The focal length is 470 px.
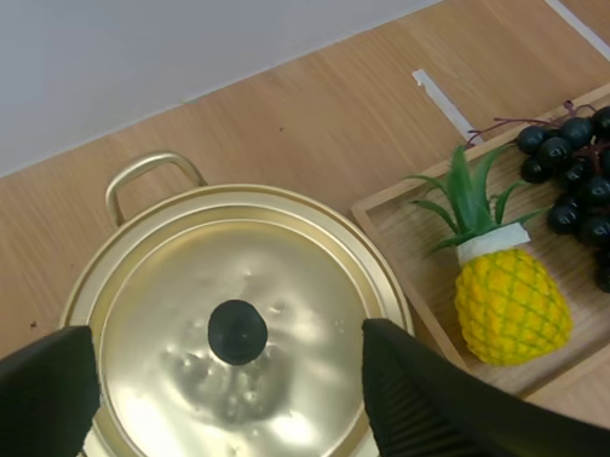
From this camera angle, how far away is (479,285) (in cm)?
26.5

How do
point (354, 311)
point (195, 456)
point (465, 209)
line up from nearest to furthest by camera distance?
1. point (195, 456)
2. point (354, 311)
3. point (465, 209)

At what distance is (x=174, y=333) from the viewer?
22.5cm

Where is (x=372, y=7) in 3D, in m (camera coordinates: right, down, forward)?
(0.056, -0.185, 0.399)

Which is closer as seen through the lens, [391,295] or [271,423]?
[271,423]

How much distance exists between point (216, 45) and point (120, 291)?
0.20 meters

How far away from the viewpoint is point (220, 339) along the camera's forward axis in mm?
202

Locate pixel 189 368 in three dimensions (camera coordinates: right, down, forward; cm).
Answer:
(-5.4, 6.6, 21.7)

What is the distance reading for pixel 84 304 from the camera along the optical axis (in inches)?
8.91

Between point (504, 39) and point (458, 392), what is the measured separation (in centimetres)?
42.6

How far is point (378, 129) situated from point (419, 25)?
12.3 cm

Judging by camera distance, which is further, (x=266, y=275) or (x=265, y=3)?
(x=265, y=3)

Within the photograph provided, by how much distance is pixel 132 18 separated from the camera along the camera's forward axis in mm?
284

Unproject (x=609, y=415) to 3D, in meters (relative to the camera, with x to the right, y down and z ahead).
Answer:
(0.187, 0.115, 0.292)

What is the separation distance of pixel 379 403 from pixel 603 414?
0.26m

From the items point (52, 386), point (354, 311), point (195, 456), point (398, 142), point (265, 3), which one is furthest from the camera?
point (398, 142)

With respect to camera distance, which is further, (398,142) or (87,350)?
(398,142)

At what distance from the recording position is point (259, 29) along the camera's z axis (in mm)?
350

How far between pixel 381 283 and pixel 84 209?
0.710 feet

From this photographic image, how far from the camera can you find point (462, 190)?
28.4 centimetres

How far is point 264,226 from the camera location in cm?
25.5

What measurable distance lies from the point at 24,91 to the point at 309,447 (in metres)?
0.27

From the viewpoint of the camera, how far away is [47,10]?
251 mm
